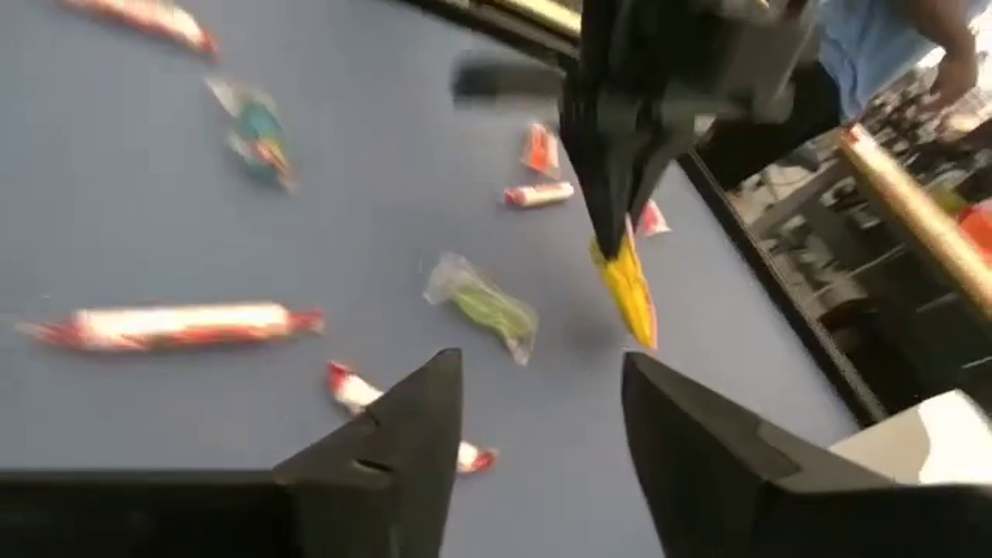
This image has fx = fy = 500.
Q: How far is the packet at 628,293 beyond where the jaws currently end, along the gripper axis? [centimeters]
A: 16.2 cm
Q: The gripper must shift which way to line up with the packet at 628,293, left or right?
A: right
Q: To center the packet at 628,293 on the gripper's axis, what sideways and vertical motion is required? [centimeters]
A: 6.0 cm right; 4.8 cm down
